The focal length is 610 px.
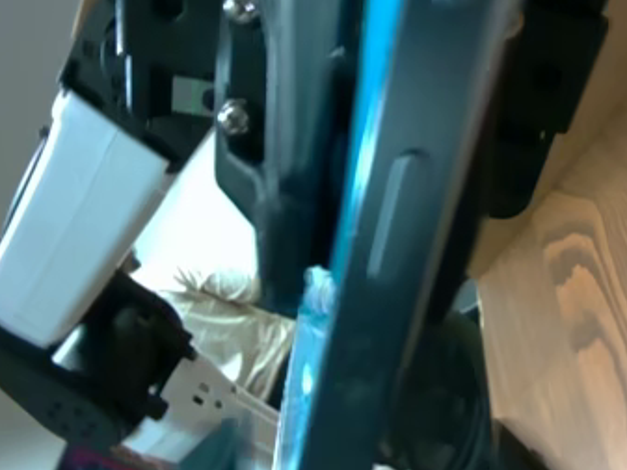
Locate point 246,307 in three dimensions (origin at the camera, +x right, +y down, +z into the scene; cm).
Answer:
(-21.8, 24.2, 205.6)

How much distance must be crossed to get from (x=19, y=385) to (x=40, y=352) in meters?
0.025

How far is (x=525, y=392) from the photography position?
664mm

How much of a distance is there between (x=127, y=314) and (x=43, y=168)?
13.5cm

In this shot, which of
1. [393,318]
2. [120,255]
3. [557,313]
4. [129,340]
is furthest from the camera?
[557,313]

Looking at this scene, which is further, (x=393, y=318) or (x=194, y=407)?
(x=194, y=407)

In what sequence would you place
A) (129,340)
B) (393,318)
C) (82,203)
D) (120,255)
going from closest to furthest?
(393,318) < (82,203) < (120,255) < (129,340)

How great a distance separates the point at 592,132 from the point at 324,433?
2.852 ft

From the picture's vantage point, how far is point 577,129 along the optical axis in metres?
0.820

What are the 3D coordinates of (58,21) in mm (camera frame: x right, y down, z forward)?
(-1044, -885, 2563)

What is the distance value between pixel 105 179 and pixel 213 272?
1.790m

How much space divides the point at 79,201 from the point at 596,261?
56.1cm

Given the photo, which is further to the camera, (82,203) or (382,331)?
(82,203)

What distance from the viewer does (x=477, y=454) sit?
110.6cm

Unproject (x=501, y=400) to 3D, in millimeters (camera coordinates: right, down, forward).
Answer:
(226, 198, 707)

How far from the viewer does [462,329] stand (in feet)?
3.444

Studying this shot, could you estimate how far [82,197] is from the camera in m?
0.309

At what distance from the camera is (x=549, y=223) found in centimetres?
81.8

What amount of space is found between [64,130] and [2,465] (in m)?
3.820

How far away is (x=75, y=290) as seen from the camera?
1.128 feet

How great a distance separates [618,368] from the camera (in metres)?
0.534

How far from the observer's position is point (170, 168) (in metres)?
0.296
